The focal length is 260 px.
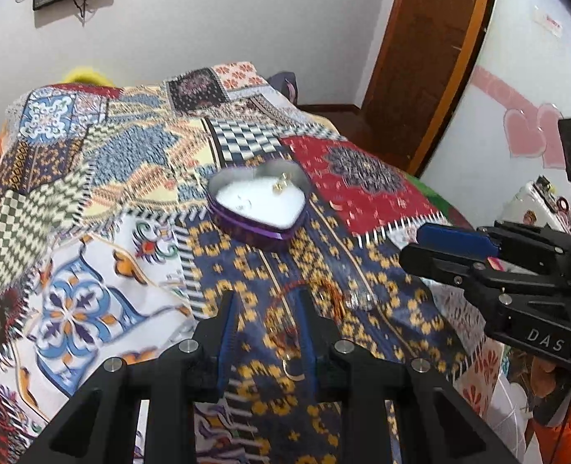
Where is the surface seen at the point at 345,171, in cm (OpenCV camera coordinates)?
(7.7, -7.7, 31.4)

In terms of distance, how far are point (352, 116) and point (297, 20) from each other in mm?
1039

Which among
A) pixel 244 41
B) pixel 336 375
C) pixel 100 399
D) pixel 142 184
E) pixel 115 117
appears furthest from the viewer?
pixel 244 41

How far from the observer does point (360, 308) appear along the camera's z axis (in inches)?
7.74

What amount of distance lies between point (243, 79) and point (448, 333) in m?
0.742

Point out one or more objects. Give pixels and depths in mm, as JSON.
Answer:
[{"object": "patchwork bedspread", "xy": [102, 199], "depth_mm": 225}, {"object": "purple heart-shaped tin", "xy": [258, 203], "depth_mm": 242}, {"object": "wooden door", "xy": [424, 50], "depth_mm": 1239}]

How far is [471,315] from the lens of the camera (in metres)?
0.198

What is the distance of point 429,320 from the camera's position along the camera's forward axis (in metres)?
0.184

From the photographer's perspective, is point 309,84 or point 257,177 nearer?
point 257,177

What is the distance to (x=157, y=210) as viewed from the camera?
0.232 metres

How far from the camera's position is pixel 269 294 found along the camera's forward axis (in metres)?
0.197

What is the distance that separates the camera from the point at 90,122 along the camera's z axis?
37.9cm

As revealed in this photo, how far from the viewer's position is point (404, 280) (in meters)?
0.210

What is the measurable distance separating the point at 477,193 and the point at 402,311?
1.051 m

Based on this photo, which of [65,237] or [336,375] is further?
[65,237]

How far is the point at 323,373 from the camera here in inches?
2.82

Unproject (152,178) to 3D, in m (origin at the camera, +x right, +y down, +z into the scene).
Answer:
(-0.146, -0.060, 0.250)

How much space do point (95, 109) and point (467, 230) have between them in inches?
24.98
